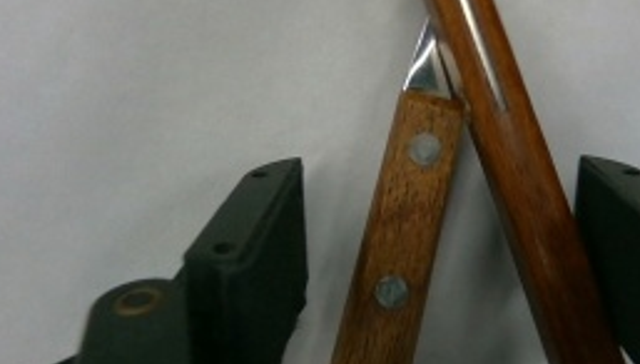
- Find the depth of the fork at column 519, row 185.
- 7.6cm
- Which is closer to where the photo was taken from, pixel column 51, row 48 or the knife at column 389, row 282?
- the knife at column 389, row 282
- farther from camera: pixel column 362, row 91 than pixel column 516, row 183? Return a boolean.
- true
- Pick the nearer of pixel column 197, row 300 and pixel column 496, row 325.
- pixel column 197, row 300
